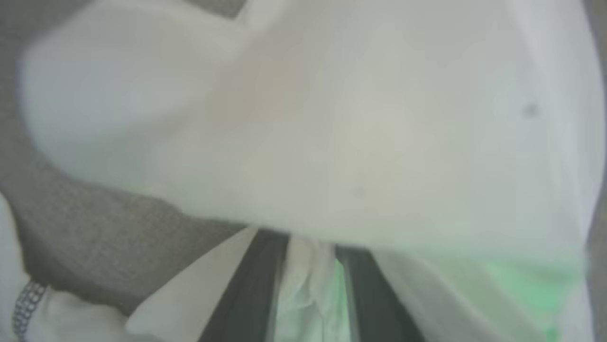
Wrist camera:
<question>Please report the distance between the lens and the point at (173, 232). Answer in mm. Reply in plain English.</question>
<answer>From the viewpoint of this photo, the point at (173, 232) is 88mm away.</answer>
